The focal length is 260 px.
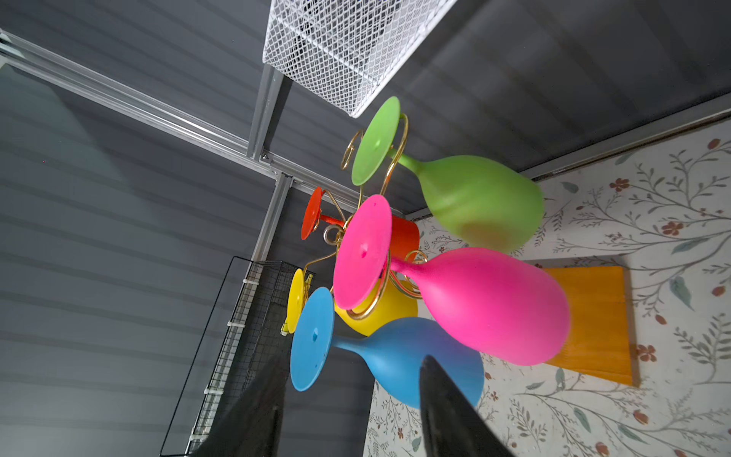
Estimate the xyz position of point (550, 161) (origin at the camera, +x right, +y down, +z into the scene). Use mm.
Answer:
(348, -101, 449)

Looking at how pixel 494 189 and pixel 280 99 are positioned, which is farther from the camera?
pixel 280 99

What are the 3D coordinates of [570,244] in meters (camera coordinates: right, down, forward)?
(0.316, 0.030, 0.371)

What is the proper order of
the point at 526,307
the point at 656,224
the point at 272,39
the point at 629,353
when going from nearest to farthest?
the point at 526,307 < the point at 272,39 < the point at 629,353 < the point at 656,224

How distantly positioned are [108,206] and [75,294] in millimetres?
164

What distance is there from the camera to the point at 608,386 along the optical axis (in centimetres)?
29.3

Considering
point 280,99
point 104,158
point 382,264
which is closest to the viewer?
point 382,264

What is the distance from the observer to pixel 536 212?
23.8cm

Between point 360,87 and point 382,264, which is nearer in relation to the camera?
point 382,264

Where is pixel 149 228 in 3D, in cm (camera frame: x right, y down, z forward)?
(-43.3, 1.2, 54.8)

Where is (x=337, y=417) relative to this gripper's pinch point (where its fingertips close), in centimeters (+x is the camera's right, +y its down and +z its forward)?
(-3.7, 41.4, 55.6)

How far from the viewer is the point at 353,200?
761mm

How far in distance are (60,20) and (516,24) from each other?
27.38 inches

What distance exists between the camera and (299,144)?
601 mm

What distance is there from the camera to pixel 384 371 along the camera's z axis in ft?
0.746

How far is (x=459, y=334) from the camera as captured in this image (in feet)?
0.643

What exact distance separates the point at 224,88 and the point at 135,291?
1.378 ft

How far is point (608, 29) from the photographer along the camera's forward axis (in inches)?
10.66

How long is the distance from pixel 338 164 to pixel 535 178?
0.410 m

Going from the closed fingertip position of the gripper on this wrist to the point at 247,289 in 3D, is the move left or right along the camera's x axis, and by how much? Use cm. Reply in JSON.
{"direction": "left", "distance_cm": 23.8}

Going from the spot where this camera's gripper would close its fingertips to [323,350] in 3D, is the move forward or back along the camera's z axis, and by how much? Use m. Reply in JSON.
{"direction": "forward", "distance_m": 0.093}

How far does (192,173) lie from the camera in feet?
1.979

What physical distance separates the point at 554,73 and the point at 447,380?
1.315ft

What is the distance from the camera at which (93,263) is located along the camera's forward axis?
1.636 ft

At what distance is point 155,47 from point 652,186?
74.9 centimetres

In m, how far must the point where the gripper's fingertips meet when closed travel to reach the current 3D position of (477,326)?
0.132

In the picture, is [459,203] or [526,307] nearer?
[526,307]
